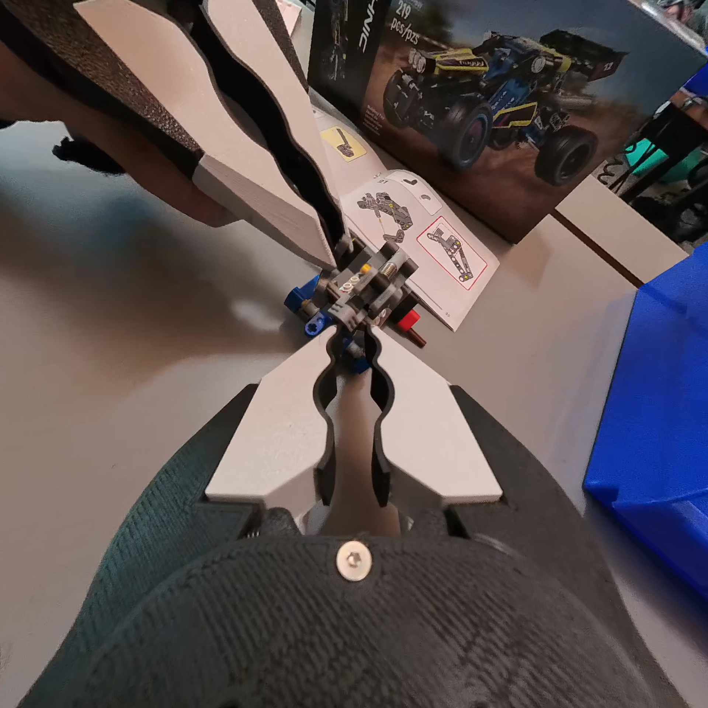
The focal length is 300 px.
1. Depth estimate for the surface at (246, 301), please. Answer in inches. Tell me briefly.
6.9 inches, roughly.
2. Compared with the surface at (670, 129), is the surface at (606, 30) farther from the camera?
Nope.
3. Does the camera see the surface at (208, 446) from a shorter distance than the surface at (218, 62)?
Yep.
4. Camera-to-surface at (141, 412) range, in inches? Tell me briefly.
Looks like 5.3 inches.
5. Tell me the distance from the viewpoint to the surface at (108, 104). Answer in inches. Tell me briefly.
That's 3.3 inches.
